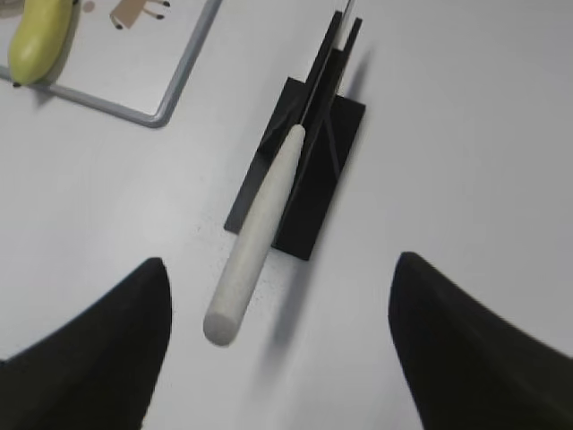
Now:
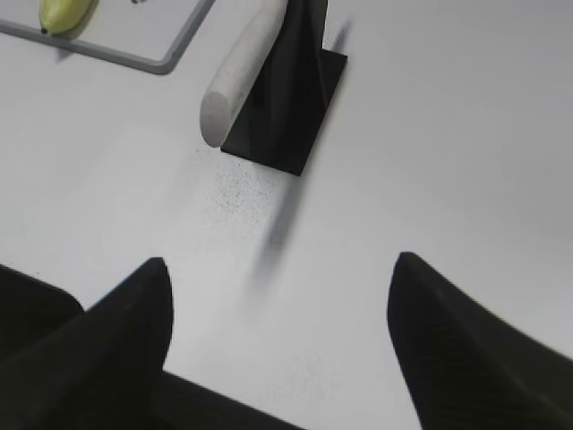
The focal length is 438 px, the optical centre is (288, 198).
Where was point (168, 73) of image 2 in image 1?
[164, 125]
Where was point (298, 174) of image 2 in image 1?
[306, 258]
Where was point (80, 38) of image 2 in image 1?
[59, 83]
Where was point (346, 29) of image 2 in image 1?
[365, 62]
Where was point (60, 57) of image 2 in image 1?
[39, 103]
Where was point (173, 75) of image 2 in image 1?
[169, 126]
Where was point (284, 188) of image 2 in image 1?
[290, 275]
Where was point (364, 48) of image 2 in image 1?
[384, 90]
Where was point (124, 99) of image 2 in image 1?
[117, 161]
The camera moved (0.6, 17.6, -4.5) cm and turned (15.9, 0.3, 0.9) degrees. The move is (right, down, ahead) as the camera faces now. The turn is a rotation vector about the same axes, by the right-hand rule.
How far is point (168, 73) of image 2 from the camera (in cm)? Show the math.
Same point in image 1: (164, 125)
Lens distortion: small
Corrected for the turn = (164, 125) rotated by (-15.9, -0.3, -0.9) degrees = (162, 249)
Shift in y = 249 - 73 = 176 px
Pixels from centre = 249 - 198 = 51 px
Depth = (focal length × move down - pixels from centre × move ahead) / shift = (438 × 17.6 - 51 × (-4.5)) / 176 = (7708.8 - (-229.5)) / 176 = 7938.3 / 176 = 45.1 cm
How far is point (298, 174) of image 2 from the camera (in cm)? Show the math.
Same point in image 1: (306, 258)
Lens distortion: small
Corrected for the turn = (306, 258) rotated by (-15.9, -0.3, -0.9) degrees = (307, 390)
Shift in y = 390 - 174 = 216 px
Pixels from centre = 390 - 198 = 192 px
Depth = (focal length × move down - pixels from centre × move ahead) / shift = (438 × 17.6 - 192 × (-4.5)) / 216 = (7708.8 - (-864)) / 216 = 8572.8 / 216 = 39.7 cm
